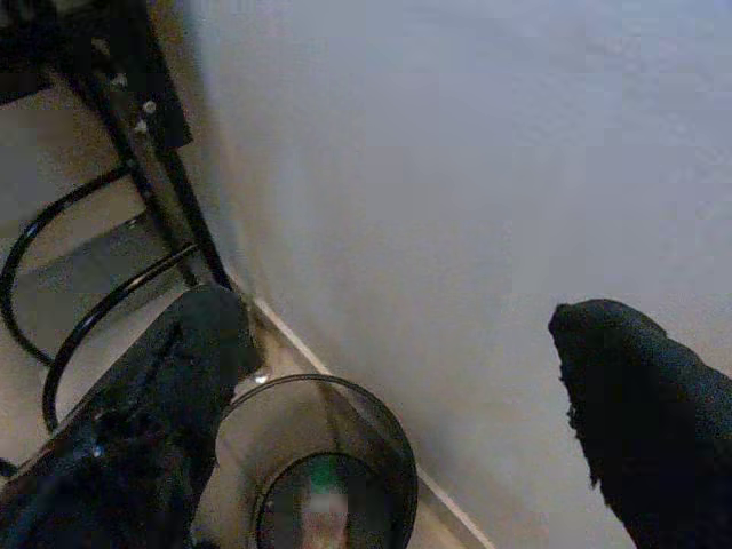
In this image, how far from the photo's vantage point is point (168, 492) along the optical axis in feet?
0.218

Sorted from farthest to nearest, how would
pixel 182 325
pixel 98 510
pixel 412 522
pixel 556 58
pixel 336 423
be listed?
pixel 336 423 > pixel 412 522 > pixel 556 58 > pixel 182 325 > pixel 98 510

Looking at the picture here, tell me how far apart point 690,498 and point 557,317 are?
42 millimetres

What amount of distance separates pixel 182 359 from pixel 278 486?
2.288 ft

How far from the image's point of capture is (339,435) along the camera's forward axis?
0.681 metres

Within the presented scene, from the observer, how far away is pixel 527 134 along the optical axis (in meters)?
0.216

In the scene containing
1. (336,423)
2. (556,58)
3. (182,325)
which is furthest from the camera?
(336,423)

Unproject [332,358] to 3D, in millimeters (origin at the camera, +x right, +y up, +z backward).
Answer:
(-39, -115, -617)

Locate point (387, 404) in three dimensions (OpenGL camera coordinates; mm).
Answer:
(29, -157, -551)

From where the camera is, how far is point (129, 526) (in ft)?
0.200

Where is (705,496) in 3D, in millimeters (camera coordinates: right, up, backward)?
(45, -29, -61)

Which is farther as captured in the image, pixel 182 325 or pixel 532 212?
pixel 532 212

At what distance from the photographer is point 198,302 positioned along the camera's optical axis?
88 mm

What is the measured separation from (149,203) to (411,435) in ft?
1.768

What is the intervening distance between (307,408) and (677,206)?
0.548 meters

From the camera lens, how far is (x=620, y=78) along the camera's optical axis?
0.559ft

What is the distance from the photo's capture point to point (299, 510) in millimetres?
665

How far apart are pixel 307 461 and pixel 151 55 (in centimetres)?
56.4

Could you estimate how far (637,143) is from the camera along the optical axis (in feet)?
0.588

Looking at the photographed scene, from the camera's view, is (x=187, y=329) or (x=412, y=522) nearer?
(x=187, y=329)

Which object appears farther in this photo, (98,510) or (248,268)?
(248,268)

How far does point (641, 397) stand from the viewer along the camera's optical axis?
74 millimetres
